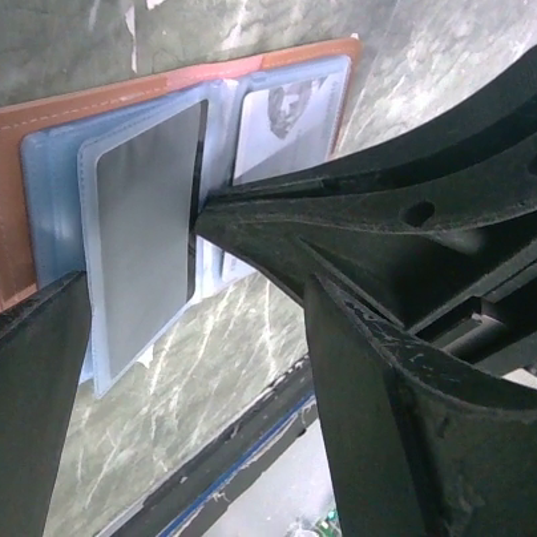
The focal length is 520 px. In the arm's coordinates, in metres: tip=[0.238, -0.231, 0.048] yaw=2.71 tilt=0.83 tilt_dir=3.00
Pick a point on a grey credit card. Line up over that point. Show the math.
Grey credit card: pixel (146, 218)
Going straight down, the gripper lands at: (146, 234)
Gap right in the image ~ 0.002 m
Gap up in the image ~ 0.005 m
Image right, in the arm's axes = (cos(yaw), sin(yaw)) = (cos(2.71), sin(2.71)) = (-0.908, 0.418)
Image up, in the arm's axes = (-sin(yaw), cos(yaw)) = (-0.418, -0.908)
Move = gap right * image right + gap up * image up = 0.002 * (-0.908, 0.418) + 0.005 * (-0.418, -0.908) = (-0.004, -0.004) m
Target = tip + move = (0.238, -0.231) + (-0.004, -0.004) = (0.234, -0.235) m
Length of the move = sqrt((-0.004)**2 + (-0.004)**2) = 0.006 m
Lined up to begin with (within 0.02 m)? 0.006 < 0.02, so yes
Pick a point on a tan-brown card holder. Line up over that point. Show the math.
Tan-brown card holder: pixel (7, 138)
Going straight down, the gripper lands at: (146, 234)
Gap right in the image ~ -0.031 m
Gap up in the image ~ 0.044 m
Image right, in the arm's axes = (cos(yaw), sin(yaw)) = (cos(2.71), sin(2.71)) = (-0.908, 0.418)
Image up, in the arm's axes = (-sin(yaw), cos(yaw)) = (-0.418, -0.908)
Move = gap right * image right + gap up * image up = -0.031 * (-0.908, 0.418) + 0.044 * (-0.418, -0.908) = (0.010, -0.053) m
Target = tip + move = (0.238, -0.231) + (0.010, -0.053) = (0.248, -0.284) m
Length of the move = sqrt(0.010**2 + (-0.053)**2) = 0.054 m
Lined up to begin with (within 0.02 m)? 0.054 >= 0.02, so no
